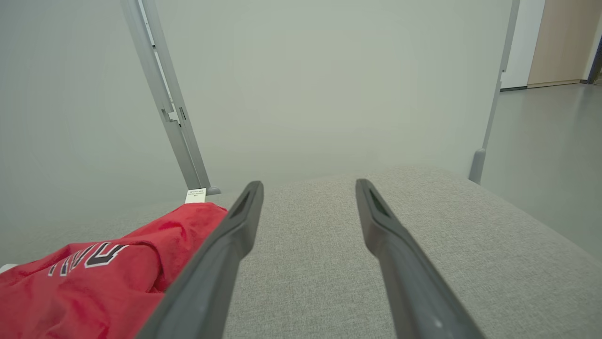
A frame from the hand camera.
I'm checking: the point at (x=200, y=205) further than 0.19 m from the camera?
Yes.
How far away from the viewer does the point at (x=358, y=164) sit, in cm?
About 78.8 cm.
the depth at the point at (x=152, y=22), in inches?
About 22.5 in.
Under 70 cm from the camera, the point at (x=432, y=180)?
Yes.
